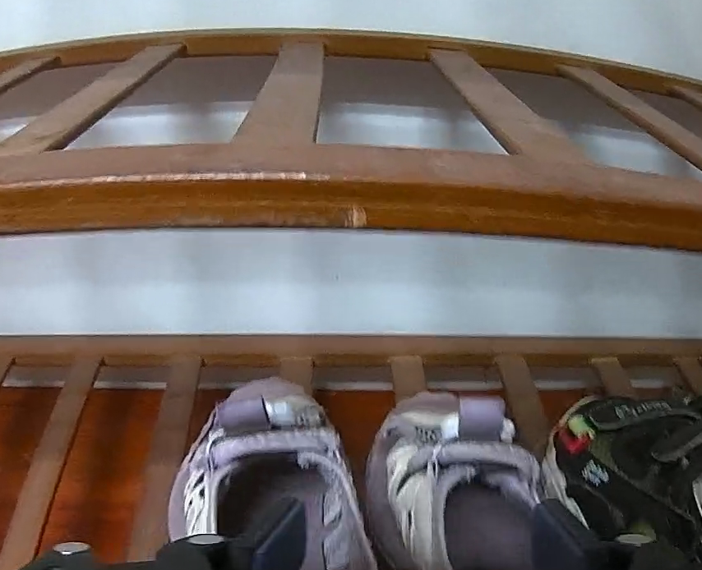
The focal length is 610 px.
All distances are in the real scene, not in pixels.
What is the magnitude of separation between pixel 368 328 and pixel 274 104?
0.252 m

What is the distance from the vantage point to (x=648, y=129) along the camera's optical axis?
0.700 ft

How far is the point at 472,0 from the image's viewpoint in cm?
30.7

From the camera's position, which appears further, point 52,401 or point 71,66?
point 52,401

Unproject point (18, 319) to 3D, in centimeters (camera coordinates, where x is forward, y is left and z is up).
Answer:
(39.8, 24.0, -1.8)

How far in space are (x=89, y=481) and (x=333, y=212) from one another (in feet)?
1.053

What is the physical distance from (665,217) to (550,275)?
0.289 m

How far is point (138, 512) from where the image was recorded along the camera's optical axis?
285 millimetres

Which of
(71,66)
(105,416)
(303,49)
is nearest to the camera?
(303,49)

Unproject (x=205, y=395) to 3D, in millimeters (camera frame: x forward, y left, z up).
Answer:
(393, 96, -70)

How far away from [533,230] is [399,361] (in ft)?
0.911

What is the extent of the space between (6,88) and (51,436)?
0.196 m

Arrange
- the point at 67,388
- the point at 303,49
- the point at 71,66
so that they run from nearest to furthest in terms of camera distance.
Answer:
the point at 303,49, the point at 71,66, the point at 67,388

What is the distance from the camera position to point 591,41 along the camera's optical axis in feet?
1.043

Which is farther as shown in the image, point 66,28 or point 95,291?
point 95,291

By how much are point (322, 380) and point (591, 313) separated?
19.8 cm

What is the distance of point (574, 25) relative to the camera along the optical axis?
314 mm

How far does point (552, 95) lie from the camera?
338 millimetres

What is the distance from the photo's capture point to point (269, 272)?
39.3 cm

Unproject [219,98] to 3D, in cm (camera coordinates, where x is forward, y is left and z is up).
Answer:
(33.4, 7.5, 10.6)

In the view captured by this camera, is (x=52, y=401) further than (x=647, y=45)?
Yes

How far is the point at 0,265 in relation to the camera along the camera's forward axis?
375mm

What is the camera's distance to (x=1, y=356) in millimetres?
380
